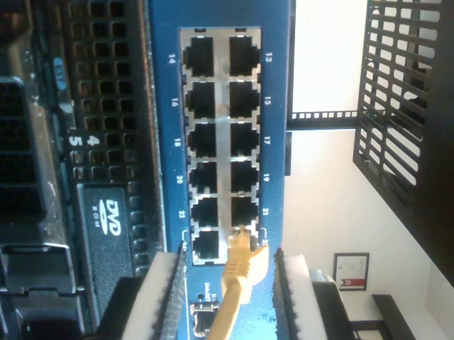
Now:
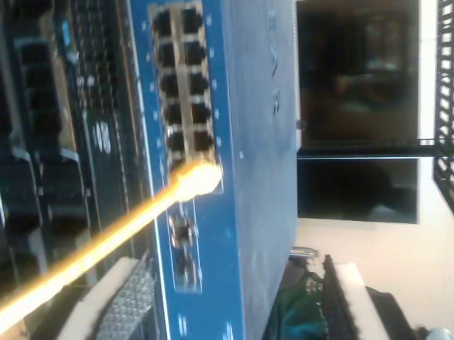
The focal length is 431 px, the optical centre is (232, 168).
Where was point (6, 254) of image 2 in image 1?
out of view
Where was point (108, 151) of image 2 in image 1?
[116, 234]
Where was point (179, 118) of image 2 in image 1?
[213, 182]
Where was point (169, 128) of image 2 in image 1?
[197, 196]
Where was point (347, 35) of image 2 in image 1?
out of view
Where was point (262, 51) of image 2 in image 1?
hidden
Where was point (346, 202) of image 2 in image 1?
hidden
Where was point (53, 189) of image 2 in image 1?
[24, 287]
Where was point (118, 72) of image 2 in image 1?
[137, 129]
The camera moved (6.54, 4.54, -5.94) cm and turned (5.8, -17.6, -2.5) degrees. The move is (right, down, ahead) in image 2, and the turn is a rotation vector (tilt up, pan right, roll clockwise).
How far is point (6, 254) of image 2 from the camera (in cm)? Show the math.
In image 1: out of view, so can't triangulate
Depth by eye: about 24.1 cm
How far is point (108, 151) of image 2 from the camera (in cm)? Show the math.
In image 1: (116, 234)
Lens distortion: small
Without the rotation = (116, 234) rotated by (-5.8, 17.6, 2.5) degrees = (247, 274)
Parallax in x = 247 - 108 = 139 px
Pixels from centre = 247 - 232 = 15 px
Depth = (focal length * move right - pixels from centre * move ahead) / parallax = (431 * 6.54 - 15 * (-5.94)) / 139 = (2818.74 - (-89.1)) / 139 = 2907.84 / 139 = 20.9 cm
